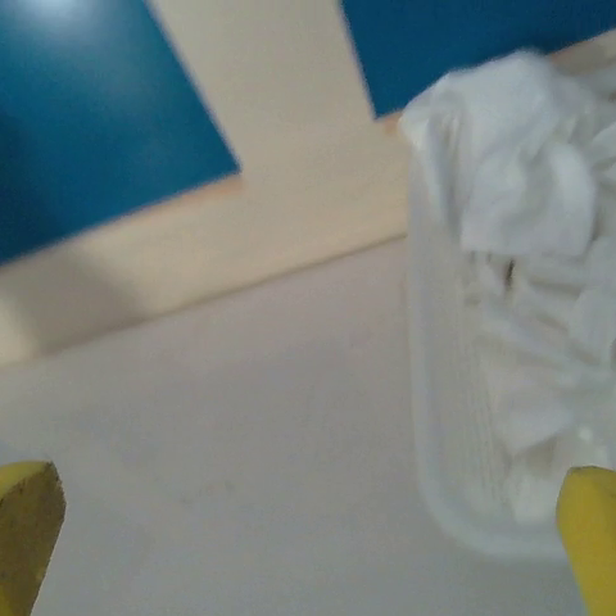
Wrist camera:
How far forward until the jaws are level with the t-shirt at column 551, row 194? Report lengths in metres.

approximately 0.254 metres

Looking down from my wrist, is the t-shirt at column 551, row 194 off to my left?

no

